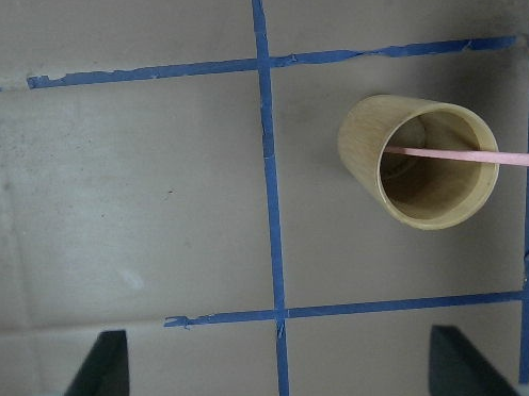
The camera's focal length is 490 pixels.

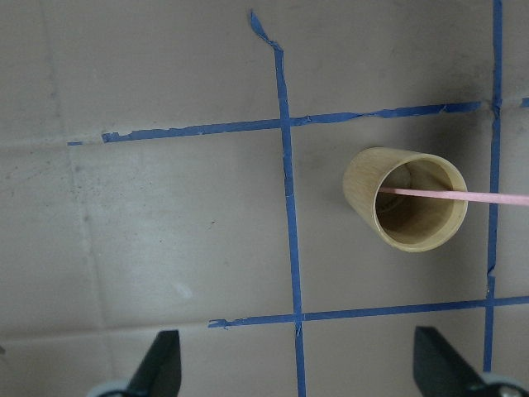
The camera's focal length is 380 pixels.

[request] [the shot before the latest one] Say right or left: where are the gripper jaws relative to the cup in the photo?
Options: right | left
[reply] left
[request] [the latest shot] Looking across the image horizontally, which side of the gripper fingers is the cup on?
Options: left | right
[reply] right
